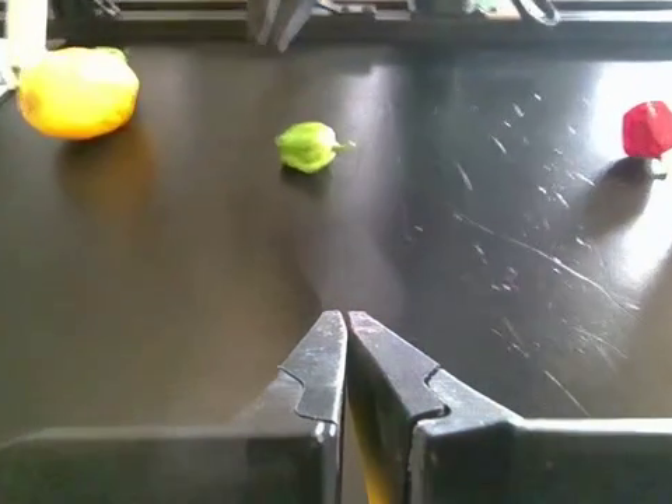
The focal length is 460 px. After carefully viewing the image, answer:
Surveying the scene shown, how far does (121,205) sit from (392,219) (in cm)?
16.0

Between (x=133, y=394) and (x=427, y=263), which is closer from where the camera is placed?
(x=133, y=394)

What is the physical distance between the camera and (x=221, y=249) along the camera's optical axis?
23.8 cm

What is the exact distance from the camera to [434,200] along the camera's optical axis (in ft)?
0.876

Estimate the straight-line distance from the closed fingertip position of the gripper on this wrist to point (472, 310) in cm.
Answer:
11.9

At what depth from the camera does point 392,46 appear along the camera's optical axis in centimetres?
42.3

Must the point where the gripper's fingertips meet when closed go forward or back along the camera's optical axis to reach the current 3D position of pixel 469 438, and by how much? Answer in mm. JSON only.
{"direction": "back", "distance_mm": 63}

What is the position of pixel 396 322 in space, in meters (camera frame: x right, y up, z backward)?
(0.027, -0.032, -0.207)

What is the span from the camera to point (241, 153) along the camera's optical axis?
300 millimetres

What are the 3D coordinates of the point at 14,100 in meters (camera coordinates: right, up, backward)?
(-0.262, 0.124, -0.351)

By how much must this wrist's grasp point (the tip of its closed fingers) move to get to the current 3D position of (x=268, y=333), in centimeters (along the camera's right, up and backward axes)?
(-3.4, -1.8, -9.2)

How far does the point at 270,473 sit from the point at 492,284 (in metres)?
0.205

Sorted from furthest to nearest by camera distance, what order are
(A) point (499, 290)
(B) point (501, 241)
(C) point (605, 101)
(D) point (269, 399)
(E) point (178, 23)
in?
(E) point (178, 23) → (C) point (605, 101) → (B) point (501, 241) → (A) point (499, 290) → (D) point (269, 399)

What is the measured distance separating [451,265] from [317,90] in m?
0.203

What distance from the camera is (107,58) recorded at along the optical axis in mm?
305

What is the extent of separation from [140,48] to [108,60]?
0.138 metres

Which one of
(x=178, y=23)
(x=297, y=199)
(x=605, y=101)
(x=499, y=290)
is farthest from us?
(x=178, y=23)

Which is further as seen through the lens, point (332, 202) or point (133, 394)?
point (332, 202)

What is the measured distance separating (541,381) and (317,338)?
0.137 m

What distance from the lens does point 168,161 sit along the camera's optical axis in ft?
0.961

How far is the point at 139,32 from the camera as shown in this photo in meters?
0.428

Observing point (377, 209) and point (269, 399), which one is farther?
point (377, 209)

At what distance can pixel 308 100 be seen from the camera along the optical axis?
35.1 cm

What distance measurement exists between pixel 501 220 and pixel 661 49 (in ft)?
0.980

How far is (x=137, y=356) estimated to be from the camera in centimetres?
19.2

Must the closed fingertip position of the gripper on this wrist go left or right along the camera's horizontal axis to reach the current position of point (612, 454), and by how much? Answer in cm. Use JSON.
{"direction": "right", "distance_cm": 1.8}

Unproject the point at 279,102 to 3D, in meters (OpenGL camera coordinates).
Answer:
(-0.044, 0.115, -0.349)
